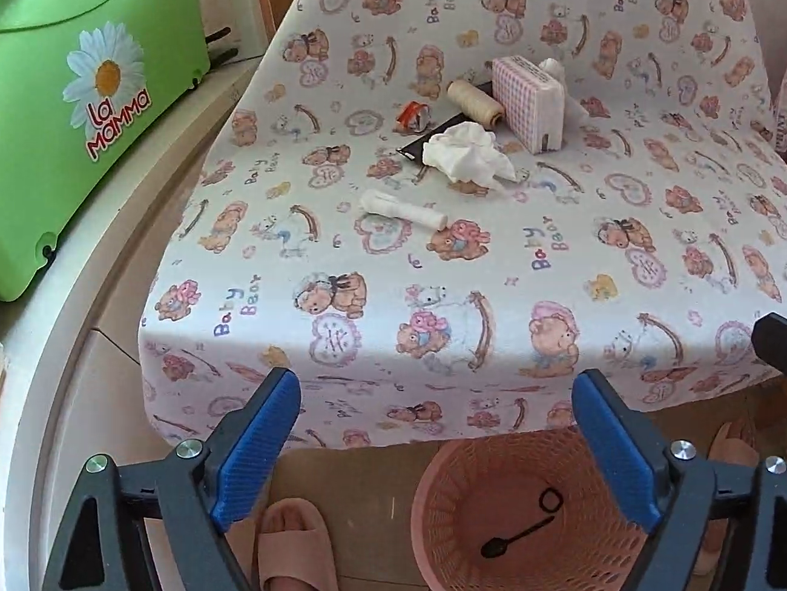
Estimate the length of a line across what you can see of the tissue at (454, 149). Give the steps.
True span ≈ 5.4 cm
Edges: (424, 144), (509, 160)
Apparent span = sqrt((509 - 424)^2 + (160 - 144)^2) = 86 px
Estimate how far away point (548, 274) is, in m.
0.182
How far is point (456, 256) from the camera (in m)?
0.192
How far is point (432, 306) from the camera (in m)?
0.173
